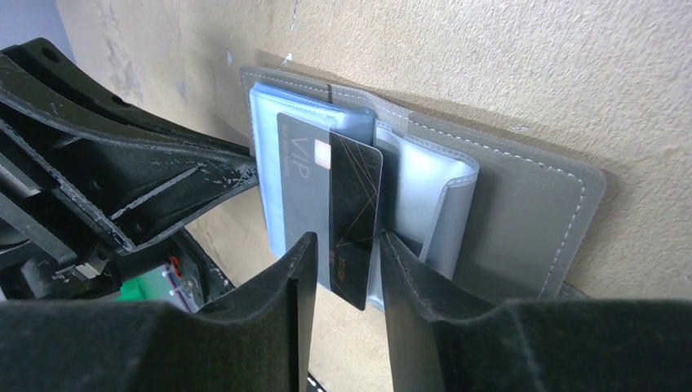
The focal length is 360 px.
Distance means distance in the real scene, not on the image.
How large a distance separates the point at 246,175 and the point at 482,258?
12.7 cm

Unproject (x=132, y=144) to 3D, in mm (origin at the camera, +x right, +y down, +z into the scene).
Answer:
(-101, -27, 161)

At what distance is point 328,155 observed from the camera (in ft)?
0.456

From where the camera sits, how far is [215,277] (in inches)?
14.43

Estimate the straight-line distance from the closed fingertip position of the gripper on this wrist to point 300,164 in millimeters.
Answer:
38

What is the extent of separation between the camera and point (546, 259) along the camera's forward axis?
110mm

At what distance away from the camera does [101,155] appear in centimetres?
16.5

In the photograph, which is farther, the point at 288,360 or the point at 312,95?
the point at 312,95

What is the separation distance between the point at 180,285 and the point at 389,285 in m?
0.431

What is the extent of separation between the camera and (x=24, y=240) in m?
0.180

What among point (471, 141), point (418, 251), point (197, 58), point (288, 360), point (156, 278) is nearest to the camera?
point (288, 360)

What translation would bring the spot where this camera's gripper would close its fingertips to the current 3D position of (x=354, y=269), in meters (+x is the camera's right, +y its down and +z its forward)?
(0.002, 0.014, 0.007)

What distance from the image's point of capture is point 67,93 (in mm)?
164

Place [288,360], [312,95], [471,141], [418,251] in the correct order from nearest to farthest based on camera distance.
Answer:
[288,360], [471,141], [418,251], [312,95]

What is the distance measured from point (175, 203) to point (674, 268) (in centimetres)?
20.4

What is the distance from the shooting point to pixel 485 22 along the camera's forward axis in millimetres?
97

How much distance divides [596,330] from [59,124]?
18.8cm

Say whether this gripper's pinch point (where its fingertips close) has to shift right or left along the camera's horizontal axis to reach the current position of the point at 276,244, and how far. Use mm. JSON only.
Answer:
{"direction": "left", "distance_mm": 42}

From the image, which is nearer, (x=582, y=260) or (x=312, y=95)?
(x=582, y=260)

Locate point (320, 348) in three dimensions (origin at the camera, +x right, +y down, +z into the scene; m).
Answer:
(-0.024, 0.106, 0.257)

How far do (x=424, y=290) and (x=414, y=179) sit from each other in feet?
0.164

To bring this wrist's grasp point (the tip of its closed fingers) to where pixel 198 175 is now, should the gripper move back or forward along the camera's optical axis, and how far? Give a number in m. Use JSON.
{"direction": "forward", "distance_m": 0.035}

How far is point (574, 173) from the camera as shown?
0.311 feet

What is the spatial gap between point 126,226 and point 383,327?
0.143m

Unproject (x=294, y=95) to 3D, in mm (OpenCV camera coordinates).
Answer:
(-23, -43, 144)

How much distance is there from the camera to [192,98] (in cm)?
25.1

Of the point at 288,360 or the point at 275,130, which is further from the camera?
the point at 275,130
